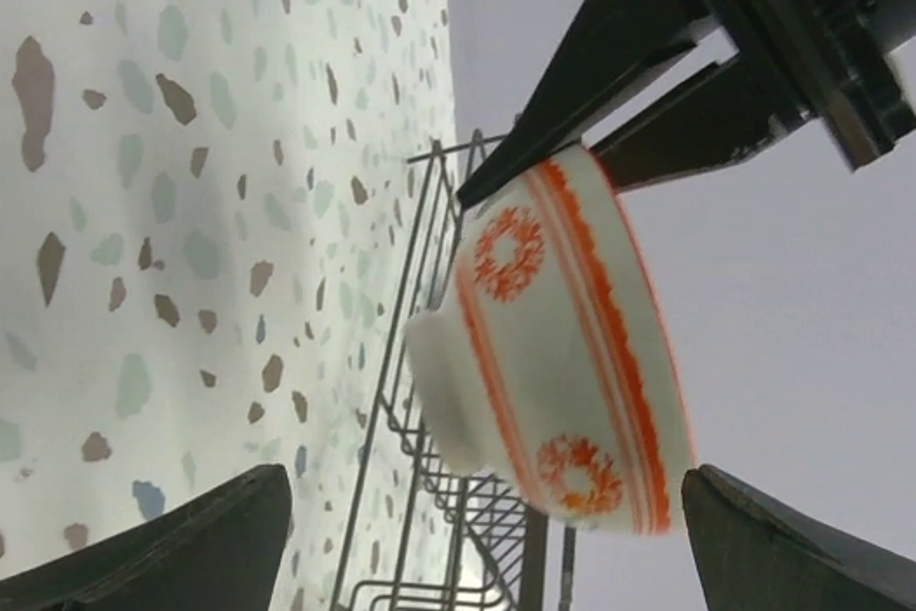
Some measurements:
Would the fingertips stop short of the bowl at (547, 383) with the gripper advancing 0.01 meters? Yes or no? Answer: Yes.
How should the gripper move sideways to get away from the bowl at (547, 383): to the left or to the right? Answer: left
